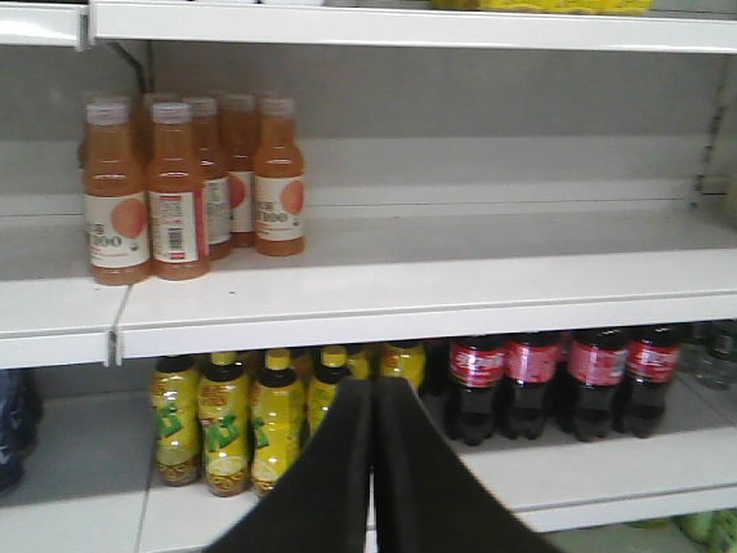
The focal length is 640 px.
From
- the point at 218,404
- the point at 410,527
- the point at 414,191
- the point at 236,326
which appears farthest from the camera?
the point at 414,191

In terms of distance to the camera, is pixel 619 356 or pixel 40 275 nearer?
pixel 40 275

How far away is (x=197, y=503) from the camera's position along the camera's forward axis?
0.827 meters

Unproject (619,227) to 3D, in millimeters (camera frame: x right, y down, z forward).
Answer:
(386, -75, 984)

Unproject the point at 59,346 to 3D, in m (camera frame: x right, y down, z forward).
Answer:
(-0.296, 0.067, 0.618)

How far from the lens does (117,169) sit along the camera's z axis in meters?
0.680

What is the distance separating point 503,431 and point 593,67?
1.881ft

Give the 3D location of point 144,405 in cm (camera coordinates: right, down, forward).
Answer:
(-35.2, 20.3, 101.4)

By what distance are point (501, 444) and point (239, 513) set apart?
39.2 cm

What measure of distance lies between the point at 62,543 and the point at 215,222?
41.8cm

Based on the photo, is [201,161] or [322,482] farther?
[201,161]

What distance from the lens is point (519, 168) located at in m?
1.020

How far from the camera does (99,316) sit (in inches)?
25.70

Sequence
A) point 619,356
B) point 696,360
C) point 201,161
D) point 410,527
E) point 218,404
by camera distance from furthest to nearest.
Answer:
point 696,360 > point 619,356 > point 218,404 > point 201,161 > point 410,527

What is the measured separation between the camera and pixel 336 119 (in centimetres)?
93.6

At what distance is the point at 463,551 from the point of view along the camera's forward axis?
66mm

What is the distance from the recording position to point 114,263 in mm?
711

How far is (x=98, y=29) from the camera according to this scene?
0.515 m

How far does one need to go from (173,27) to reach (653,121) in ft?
2.639

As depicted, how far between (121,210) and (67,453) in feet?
1.365

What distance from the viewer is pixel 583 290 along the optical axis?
0.758 m

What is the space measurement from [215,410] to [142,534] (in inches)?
6.63

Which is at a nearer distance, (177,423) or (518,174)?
(177,423)
